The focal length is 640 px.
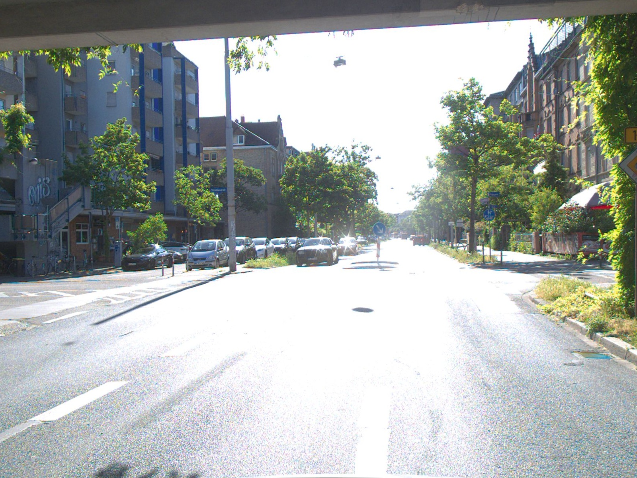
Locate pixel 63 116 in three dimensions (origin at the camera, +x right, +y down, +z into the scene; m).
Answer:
(-21.77, -10.01, 55.17)

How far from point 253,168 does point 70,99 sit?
25.2m

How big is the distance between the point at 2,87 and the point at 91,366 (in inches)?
1760

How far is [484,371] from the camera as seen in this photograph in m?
7.35

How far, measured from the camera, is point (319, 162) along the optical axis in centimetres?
5026

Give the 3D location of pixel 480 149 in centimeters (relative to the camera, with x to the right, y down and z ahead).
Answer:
(985, -518, 3893)

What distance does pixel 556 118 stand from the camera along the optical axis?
2380 inches

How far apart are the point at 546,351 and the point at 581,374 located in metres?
1.40

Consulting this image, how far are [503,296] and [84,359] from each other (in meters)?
10.0

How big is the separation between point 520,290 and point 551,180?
120 ft

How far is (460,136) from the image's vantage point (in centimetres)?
3630

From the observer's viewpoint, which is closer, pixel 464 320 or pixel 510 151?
pixel 464 320

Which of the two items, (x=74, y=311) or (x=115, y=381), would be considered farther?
(x=74, y=311)

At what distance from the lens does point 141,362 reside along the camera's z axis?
811 cm

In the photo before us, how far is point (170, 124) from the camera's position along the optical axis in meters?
70.2

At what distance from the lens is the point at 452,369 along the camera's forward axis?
7.36 m

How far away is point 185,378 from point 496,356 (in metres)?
3.89

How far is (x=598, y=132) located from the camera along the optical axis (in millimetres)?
10727

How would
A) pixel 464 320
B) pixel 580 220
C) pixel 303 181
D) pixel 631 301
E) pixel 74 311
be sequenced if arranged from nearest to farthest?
1. pixel 631 301
2. pixel 464 320
3. pixel 74 311
4. pixel 580 220
5. pixel 303 181

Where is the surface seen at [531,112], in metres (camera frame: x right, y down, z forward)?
(22.59, -12.78, 67.89)

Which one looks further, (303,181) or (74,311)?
(303,181)

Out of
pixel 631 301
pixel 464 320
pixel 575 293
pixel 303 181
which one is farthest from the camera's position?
pixel 303 181

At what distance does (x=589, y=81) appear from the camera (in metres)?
10.7
